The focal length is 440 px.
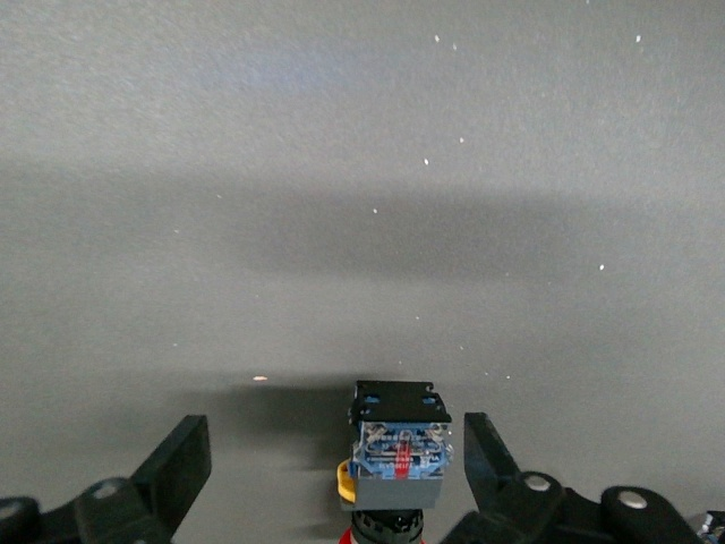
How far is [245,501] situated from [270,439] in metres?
0.035

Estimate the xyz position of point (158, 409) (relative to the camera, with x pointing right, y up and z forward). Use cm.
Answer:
(-8.4, -5.4, 17.7)

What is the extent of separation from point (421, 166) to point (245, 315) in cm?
8.7

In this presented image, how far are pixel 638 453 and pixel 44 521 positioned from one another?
23.2 cm

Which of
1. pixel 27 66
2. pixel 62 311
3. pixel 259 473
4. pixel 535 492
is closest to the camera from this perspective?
pixel 535 492

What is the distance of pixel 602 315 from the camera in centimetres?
18.4

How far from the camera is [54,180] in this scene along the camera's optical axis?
14.8 cm

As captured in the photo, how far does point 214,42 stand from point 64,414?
152mm

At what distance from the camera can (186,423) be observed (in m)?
0.142

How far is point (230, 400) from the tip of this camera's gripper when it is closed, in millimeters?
49

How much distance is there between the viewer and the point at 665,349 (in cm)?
19.2

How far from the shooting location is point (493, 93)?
154 millimetres

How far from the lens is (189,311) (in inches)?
6.54

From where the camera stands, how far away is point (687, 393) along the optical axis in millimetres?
200

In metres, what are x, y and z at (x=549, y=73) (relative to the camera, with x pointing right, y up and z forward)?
(0.065, 0.072, 0.153)

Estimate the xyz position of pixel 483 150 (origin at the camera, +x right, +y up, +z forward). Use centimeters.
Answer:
(4.3, 4.6, 15.9)

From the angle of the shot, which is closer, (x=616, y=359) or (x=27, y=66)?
(x=27, y=66)

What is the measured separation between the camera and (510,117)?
0.157 metres

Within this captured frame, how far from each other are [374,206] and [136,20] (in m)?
0.096

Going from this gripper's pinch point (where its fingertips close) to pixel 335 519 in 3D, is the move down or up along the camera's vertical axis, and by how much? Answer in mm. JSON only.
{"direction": "down", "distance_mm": 50}

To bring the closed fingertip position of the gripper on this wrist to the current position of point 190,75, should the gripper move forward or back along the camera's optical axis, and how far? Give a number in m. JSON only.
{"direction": "back", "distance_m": 0.021}

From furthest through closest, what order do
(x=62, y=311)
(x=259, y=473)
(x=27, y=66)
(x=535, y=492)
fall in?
(x=259, y=473) > (x=62, y=311) > (x=27, y=66) > (x=535, y=492)

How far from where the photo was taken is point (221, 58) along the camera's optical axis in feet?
0.467

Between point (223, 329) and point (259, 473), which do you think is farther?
point (259, 473)

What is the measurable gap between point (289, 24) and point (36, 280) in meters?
0.127

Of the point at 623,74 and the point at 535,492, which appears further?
the point at 623,74

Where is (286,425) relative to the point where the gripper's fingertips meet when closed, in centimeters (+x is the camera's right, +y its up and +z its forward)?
(-2.3, 0.0, 2.0)
